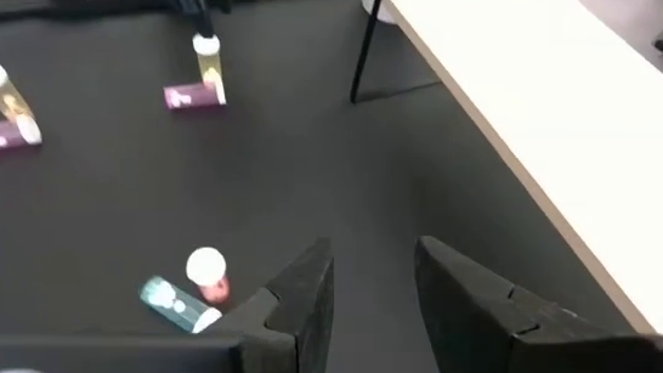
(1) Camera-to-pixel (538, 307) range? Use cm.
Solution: 6.5cm
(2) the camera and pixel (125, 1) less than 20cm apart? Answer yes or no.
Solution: no
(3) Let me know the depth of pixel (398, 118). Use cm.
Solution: 48.1cm
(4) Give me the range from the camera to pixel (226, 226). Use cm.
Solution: 37.4cm
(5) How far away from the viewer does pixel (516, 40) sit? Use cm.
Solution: 34.4cm
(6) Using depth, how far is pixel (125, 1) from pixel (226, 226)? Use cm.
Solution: 35.9cm
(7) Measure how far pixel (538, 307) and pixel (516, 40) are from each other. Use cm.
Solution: 34.3cm
